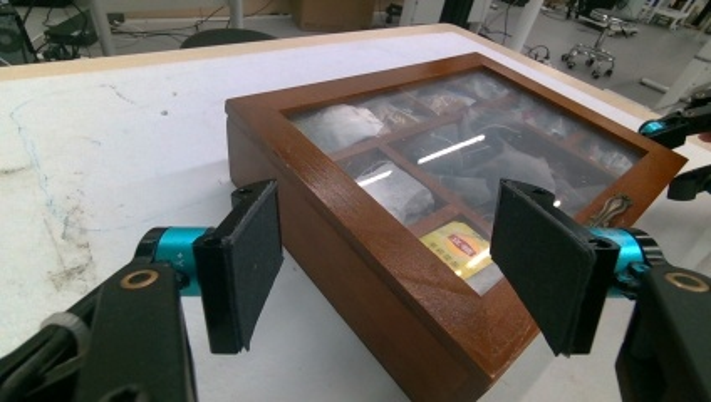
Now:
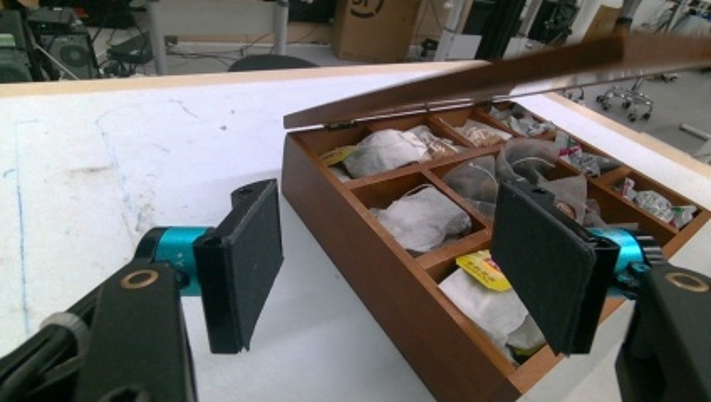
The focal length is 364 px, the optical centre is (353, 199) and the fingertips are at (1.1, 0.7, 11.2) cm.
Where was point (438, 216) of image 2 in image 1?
[397, 195]
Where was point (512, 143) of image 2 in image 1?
[475, 109]
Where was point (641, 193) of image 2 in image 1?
[607, 153]
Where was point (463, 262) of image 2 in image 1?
[427, 243]
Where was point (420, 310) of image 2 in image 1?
[381, 301]
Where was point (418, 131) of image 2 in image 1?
[375, 103]
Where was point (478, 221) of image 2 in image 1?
[441, 198]
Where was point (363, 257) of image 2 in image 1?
[319, 246]
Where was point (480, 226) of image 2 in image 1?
[443, 203]
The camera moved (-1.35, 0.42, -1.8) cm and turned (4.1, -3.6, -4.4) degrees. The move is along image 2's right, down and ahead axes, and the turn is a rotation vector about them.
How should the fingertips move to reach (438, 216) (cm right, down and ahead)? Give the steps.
Same point in image 1: (397, 195)
Lens distortion: small
Without the rotation = (397, 195) rotated by (-4.1, 3.6, 4.4) degrees = (420, 225)
Parallax in x = 420 - 438 = -18 px
Pixels from centre = 420 - 353 = 67 px
Depth = (focal length * move right - pixels from centre * move ahead) / parallax = (364 * (-1.35) - 67 * (-1.8)) / (-18) = (-491.4 - (-120.6)) / (-18) = -370.8 / (-18) = 20.6 cm
Right of the camera = (x - centre x) * depth / focal length = (438 - 353) * 20.6 / 364 = 4.8 cm
Down from the camera = (y - centre y) * depth / focal length = (216 - 199) * 20.6 / 364 = 1.0 cm
From the fingertips = (right, down, depth) - fingertips = (4.8, 1.0, 20.6) - (1.1, 0.7, 11.2) = (3.7, 0.3, 9.4) cm
Between the fingers? no
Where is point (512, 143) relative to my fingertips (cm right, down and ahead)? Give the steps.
Same point in image 1: (475, 109)
Lens distortion: small
Without the rotation = (475, 109) rotated by (-4.1, 3.6, 4.4) degrees = (505, 145)
Parallax in x = 505 - 512 = -7 px, too small to triangulate
Estimated depth ≈ 28.2 cm
Right of the camera = (x - centre x) * depth / focal length = (512 - 353) * 28.2 / 364 = 12.3 cm
Down from the camera = (y - centre y) * depth / focal length = (143 - 199) * 28.2 / 364 = -4.3 cm
From the fingertips = (right, down, depth) - fingertips = (12.3, -4.3, 28.2) - (1.1, 0.7, 11.2) = (11.2, -5.0, 17.0) cm
Between the fingers? no
